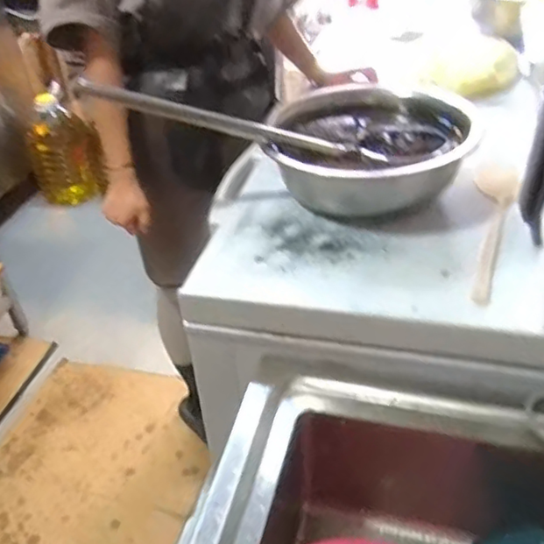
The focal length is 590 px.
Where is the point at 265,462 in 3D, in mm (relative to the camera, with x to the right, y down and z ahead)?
(-7, 218, 666)

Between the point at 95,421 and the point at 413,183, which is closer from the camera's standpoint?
the point at 413,183

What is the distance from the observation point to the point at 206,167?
1.114m

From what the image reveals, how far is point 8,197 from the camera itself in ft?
8.847

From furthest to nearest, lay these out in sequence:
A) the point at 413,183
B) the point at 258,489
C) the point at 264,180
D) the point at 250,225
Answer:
1. the point at 264,180
2. the point at 250,225
3. the point at 413,183
4. the point at 258,489

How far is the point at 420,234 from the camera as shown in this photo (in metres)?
0.844

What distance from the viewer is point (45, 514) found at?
4.637ft

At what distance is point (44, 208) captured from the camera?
268.0 cm

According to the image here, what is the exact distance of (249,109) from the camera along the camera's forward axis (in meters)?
1.175

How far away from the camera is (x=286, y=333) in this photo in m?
0.770

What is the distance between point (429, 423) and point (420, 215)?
1.019 ft

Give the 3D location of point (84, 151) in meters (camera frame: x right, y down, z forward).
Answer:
(-0.810, -0.516, 2.570)

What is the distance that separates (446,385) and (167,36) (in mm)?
759

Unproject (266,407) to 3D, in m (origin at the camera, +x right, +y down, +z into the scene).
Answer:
(-0.007, 0.168, 0.725)

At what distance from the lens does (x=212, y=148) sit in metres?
1.098

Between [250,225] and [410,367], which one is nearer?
[410,367]

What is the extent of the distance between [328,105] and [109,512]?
1.089m

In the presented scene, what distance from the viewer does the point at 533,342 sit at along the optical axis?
0.682 m

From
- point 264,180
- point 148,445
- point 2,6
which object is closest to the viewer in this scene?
point 264,180

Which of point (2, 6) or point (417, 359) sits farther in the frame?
point (2, 6)

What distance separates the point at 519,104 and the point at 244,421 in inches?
34.28

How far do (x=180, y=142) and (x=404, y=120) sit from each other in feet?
1.345

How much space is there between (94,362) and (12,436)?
1.054ft
